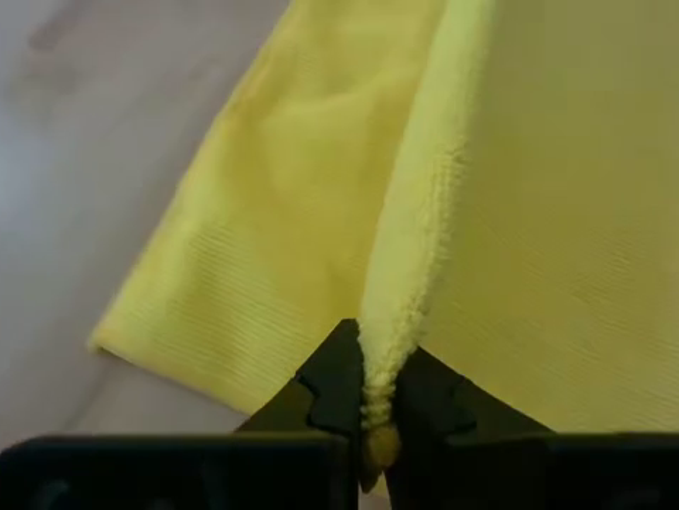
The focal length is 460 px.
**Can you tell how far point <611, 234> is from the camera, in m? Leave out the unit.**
0.172

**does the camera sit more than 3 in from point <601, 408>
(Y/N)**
Y

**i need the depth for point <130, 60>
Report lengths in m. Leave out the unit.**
0.197

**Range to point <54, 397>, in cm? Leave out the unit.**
15.1

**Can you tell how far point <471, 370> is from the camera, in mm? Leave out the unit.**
154

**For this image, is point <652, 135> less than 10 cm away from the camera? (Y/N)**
N

